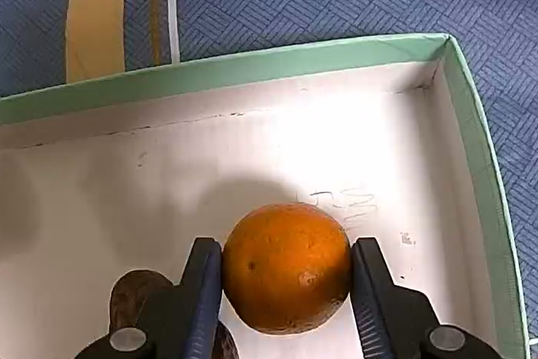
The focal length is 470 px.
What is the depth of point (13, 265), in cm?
14.9
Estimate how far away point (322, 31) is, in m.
0.159
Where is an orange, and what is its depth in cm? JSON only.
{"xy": [289, 252], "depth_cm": 10.8}
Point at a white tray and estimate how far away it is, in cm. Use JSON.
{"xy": [38, 197], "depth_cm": 15.6}
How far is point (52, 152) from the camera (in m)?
0.161
